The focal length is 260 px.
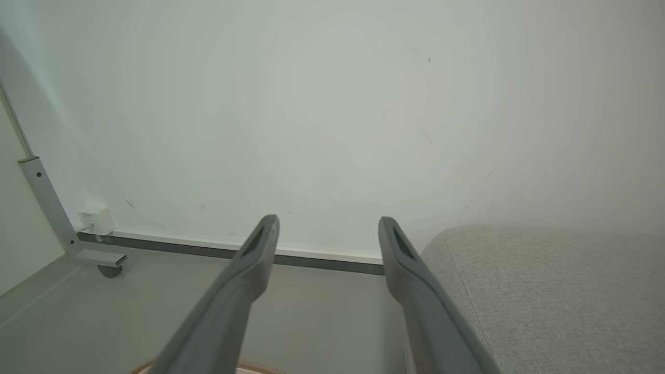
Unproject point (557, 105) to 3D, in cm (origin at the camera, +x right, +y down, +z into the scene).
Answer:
(47.2, -21.4, 51.3)

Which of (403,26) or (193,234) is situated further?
(193,234)

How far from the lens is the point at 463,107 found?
1.796 ft

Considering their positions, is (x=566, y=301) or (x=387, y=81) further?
(x=387, y=81)

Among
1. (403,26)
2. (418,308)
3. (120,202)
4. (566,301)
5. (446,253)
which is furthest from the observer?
(120,202)

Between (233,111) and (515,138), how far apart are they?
0.666 meters

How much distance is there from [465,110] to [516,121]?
113mm

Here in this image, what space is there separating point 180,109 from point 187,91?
0.054 metres

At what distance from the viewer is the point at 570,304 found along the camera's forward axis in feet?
0.855

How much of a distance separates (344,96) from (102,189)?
2.747 feet

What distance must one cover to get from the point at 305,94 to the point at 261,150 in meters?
0.187

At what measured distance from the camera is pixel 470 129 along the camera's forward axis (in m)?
0.565

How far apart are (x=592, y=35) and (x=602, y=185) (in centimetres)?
33.4

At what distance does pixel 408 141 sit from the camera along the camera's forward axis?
0.601 meters

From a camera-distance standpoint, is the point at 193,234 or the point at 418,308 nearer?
the point at 418,308

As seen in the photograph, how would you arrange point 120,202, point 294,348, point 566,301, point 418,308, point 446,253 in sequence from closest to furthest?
point 418,308 → point 566,301 → point 446,253 → point 294,348 → point 120,202

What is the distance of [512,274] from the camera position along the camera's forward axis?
31.5 centimetres

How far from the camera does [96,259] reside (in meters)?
0.738

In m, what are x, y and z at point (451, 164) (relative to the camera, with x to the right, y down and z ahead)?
(0.287, -0.105, 0.609)

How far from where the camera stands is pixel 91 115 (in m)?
0.693

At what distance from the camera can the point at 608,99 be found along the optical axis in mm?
488

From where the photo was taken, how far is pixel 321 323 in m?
0.653

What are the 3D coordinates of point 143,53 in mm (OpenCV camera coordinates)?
(-460, -376, 595)
